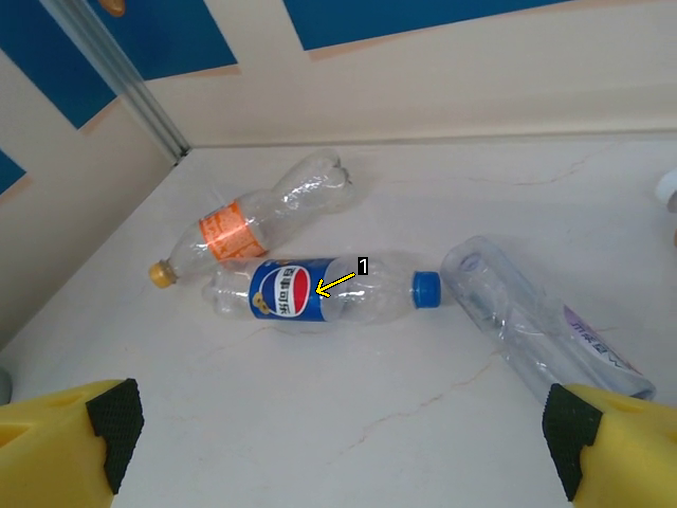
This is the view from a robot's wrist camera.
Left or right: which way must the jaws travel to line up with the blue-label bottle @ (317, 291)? left
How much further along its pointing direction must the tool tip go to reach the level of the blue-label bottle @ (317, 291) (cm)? 23.5
